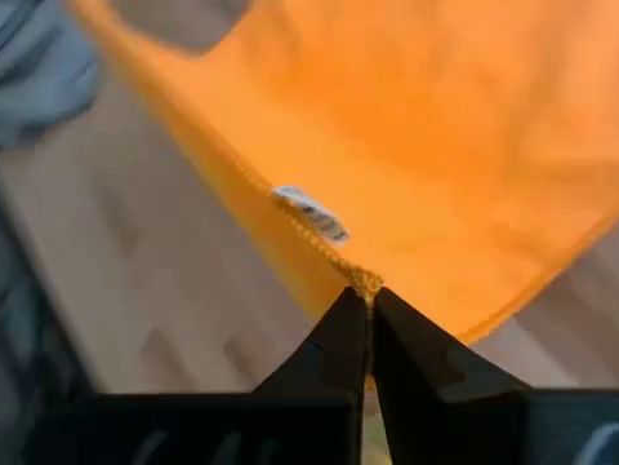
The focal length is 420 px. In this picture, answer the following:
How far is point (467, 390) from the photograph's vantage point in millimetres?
57

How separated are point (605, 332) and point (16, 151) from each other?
22.54 inches

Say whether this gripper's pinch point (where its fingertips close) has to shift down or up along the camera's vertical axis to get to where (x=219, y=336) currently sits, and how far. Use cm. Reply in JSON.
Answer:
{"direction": "down", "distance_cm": 6.3}

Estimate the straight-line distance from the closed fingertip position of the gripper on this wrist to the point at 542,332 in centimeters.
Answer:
16.8

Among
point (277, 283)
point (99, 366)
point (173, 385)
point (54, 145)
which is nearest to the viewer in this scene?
point (277, 283)

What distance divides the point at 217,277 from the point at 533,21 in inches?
10.93

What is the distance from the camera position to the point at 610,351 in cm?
21.0

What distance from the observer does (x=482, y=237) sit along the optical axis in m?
0.241

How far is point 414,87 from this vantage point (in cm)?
27.0

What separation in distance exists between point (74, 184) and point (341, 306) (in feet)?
1.383

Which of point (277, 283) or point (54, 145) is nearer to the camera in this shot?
point (277, 283)

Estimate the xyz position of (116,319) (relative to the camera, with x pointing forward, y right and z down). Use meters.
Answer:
(0.391, -0.176, 0.080)

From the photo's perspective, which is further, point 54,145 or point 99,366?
point 54,145

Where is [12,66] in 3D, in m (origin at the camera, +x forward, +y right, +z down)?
(0.442, -0.304, -0.170)

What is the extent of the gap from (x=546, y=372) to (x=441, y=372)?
0.205 meters

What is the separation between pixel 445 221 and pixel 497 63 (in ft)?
0.328

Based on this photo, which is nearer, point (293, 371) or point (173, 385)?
point (293, 371)

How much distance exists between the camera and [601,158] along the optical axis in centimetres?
21.6

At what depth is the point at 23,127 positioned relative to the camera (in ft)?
1.470

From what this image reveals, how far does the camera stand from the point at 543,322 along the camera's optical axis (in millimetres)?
226

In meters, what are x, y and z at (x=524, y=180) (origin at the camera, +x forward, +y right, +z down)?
(0.236, 0.125, -0.030)

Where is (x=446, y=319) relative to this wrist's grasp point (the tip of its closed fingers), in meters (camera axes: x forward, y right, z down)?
(0.123, 0.061, 0.030)

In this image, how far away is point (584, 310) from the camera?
0.216 m

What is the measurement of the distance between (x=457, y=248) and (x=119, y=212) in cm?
30.5

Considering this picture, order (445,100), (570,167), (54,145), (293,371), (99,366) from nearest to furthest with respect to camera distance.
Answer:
(293,371), (570,167), (445,100), (99,366), (54,145)

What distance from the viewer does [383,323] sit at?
0.084 m

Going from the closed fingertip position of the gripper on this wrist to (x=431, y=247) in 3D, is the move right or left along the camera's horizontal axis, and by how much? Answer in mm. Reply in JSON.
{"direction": "right", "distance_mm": 57}
